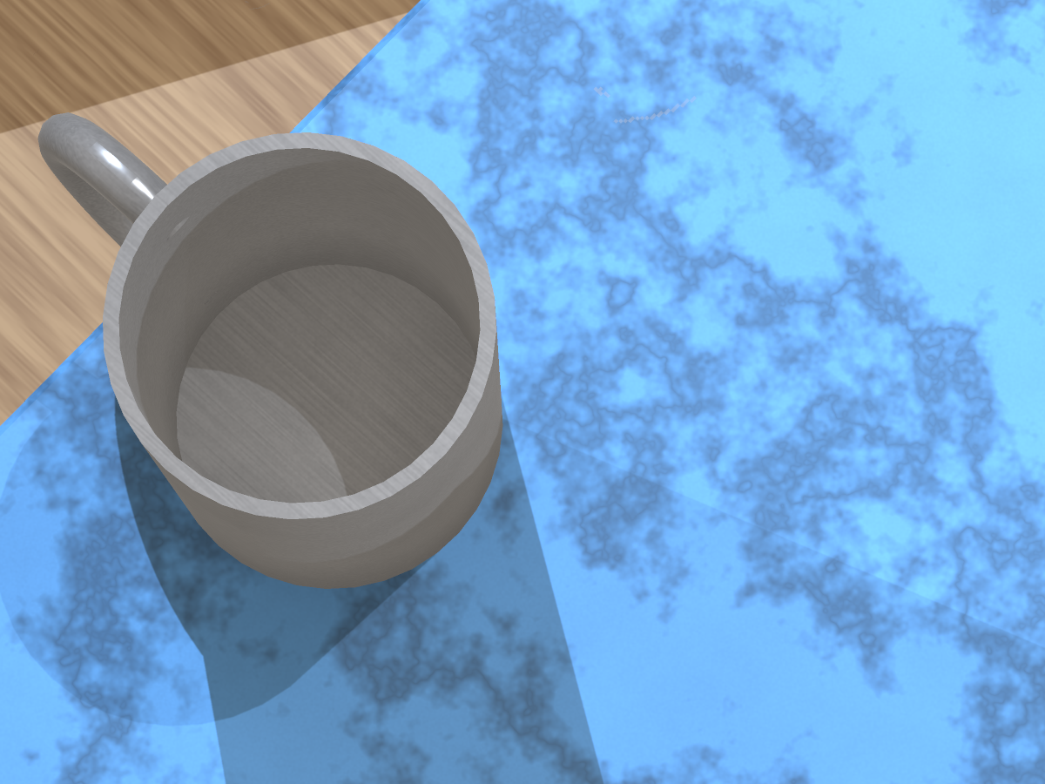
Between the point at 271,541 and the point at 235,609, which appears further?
the point at 235,609

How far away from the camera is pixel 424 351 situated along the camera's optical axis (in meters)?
0.76

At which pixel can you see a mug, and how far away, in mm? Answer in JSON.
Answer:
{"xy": [298, 346], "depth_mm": 761}

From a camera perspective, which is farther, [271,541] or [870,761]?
[870,761]

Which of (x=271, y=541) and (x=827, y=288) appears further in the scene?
(x=827, y=288)

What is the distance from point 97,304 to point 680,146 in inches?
38.69

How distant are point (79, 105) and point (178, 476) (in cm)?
111.3

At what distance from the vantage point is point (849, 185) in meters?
0.77

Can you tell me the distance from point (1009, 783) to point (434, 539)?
132 mm

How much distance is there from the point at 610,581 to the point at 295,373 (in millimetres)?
81

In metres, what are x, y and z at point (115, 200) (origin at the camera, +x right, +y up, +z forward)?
(-0.077, 0.036, 0.676)

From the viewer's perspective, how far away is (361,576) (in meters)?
0.74

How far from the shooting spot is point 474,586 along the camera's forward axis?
75.6 cm

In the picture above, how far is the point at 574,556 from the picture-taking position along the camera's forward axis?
0.76 metres

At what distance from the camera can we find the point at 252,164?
26.29 inches

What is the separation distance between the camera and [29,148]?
173.9cm

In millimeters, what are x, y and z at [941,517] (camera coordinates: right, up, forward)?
(89, -27, 758)

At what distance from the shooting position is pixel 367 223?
28.26 inches
